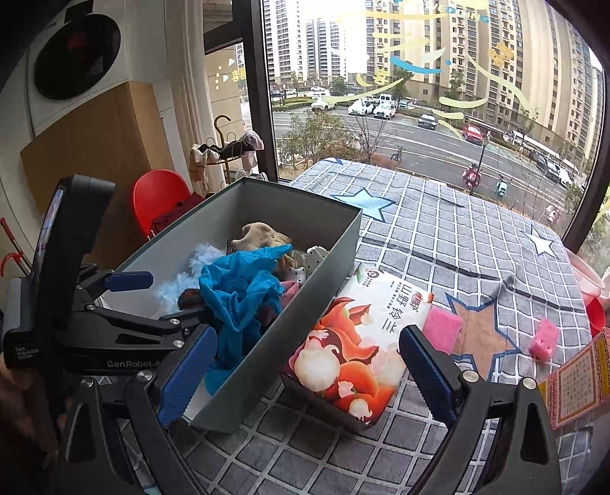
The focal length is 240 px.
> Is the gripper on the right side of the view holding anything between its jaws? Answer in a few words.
No, nothing in its jaws
> distance camera the spot at [203, 449]
(Unit: centimetres)
16.5
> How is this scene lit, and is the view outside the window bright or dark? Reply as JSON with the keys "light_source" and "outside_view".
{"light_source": "daylight through the window", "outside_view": "bright"}
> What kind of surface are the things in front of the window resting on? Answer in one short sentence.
They rest on a grey quilted cover with a grid pattern and star shapes.
> Which one is more distant from the lens: the spot at [301, 159] or the printed pack near [362, 342]?
spot at [301, 159]
